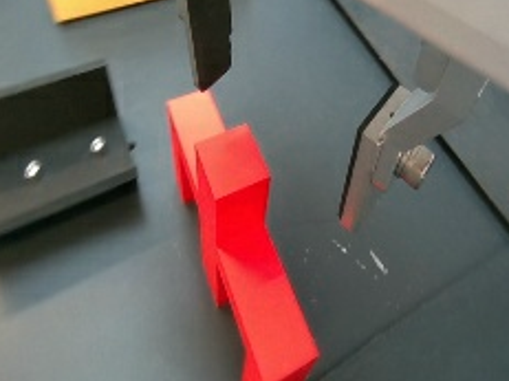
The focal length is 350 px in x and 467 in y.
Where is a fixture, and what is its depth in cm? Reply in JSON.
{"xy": [49, 155], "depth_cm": 28.2}
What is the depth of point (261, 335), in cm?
17.1
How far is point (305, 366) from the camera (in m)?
0.17
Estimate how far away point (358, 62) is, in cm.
38.0
